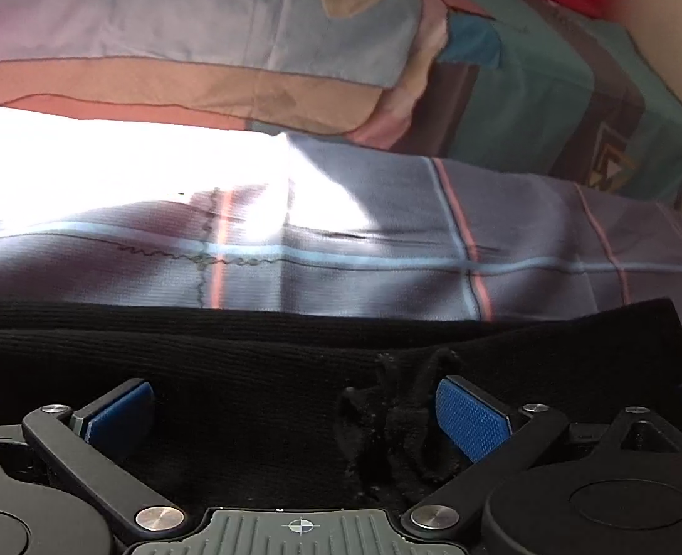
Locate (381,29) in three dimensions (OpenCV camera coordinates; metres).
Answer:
(0.069, -0.379, 0.648)

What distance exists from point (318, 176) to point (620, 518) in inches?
11.26

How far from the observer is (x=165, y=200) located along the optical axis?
25.5 centimetres

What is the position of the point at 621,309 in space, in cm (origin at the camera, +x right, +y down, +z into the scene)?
(18.3, 2.1, 26.5)

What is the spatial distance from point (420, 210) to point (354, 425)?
169mm

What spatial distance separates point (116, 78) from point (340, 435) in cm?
64.1

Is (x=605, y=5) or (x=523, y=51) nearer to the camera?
(x=523, y=51)

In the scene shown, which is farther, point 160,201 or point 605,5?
point 605,5

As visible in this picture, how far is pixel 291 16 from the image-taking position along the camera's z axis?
2.012 ft

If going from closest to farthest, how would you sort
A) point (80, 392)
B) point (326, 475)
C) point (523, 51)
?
point (80, 392) < point (326, 475) < point (523, 51)

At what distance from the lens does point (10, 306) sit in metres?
0.192

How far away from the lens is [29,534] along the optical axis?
5.0 cm

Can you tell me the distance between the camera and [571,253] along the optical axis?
13.18 inches

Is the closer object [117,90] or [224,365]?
[224,365]

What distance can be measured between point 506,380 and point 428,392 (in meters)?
0.050

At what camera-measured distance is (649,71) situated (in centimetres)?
94.6

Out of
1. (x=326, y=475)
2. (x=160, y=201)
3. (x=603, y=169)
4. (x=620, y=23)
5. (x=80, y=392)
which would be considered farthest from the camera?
(x=620, y=23)

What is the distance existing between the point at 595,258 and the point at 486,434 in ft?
0.953

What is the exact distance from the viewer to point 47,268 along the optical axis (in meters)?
0.213

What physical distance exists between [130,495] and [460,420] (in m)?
0.093

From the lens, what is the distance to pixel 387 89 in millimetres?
703

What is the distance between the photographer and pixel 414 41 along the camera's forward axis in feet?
2.183

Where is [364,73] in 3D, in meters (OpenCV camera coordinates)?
(0.041, -0.315, 0.679)
